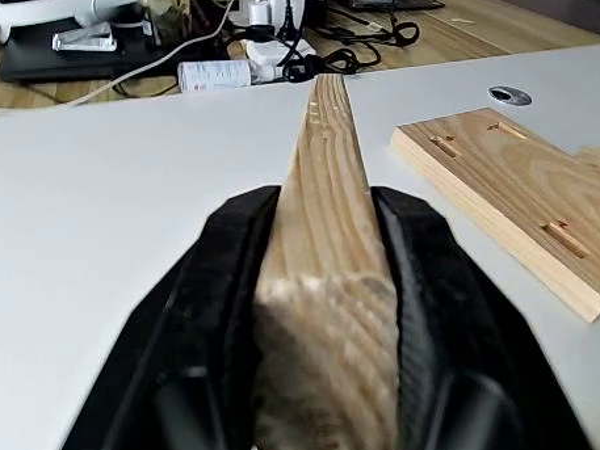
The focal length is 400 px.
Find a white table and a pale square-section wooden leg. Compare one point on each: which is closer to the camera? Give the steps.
White table: pixel (68, 190), depth ≈ 35.0 cm
Pale square-section wooden leg: pixel (327, 163), depth ≈ 10.6 cm
Depths: 10.6 < 35.0
Closer to the camera: pale square-section wooden leg
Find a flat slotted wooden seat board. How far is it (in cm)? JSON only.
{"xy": [540, 196], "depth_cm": 34.8}
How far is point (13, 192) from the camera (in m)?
0.345
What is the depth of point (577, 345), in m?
0.268
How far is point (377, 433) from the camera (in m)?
0.066
